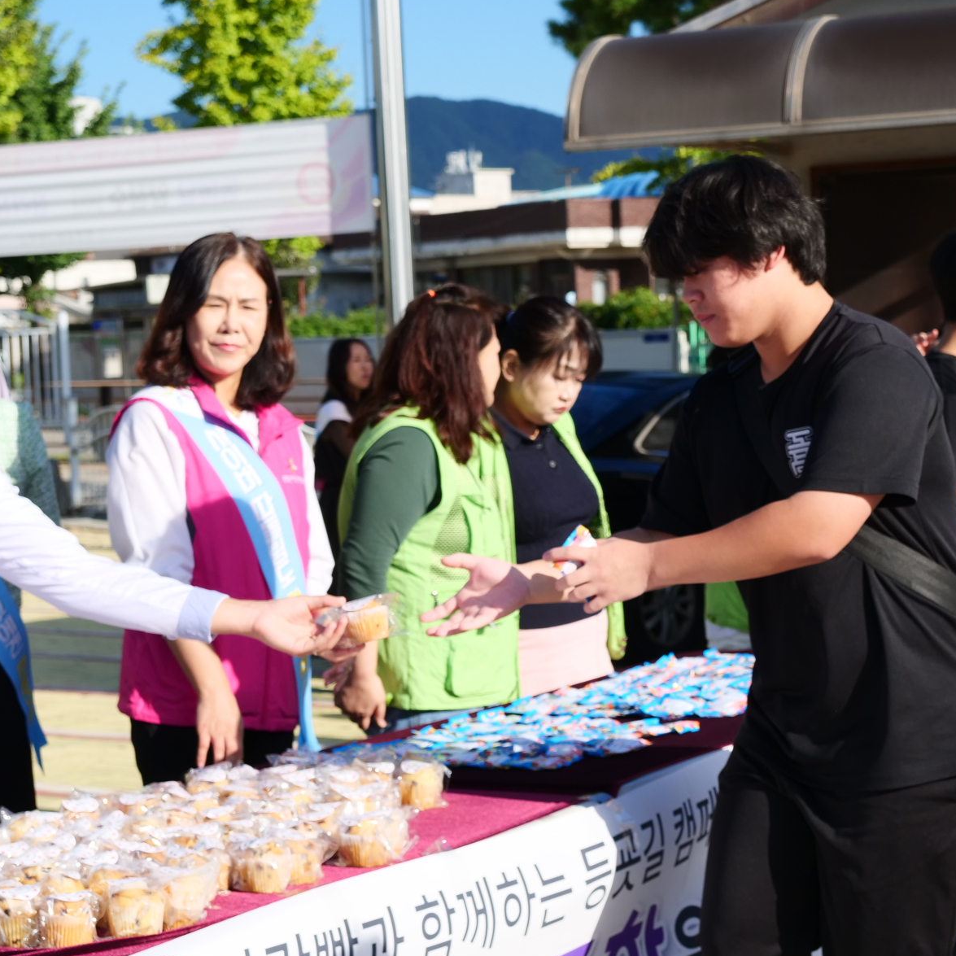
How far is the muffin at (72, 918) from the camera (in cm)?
276.0
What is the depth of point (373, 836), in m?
3.201
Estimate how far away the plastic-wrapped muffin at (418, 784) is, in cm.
359.8
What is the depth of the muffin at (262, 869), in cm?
303.1
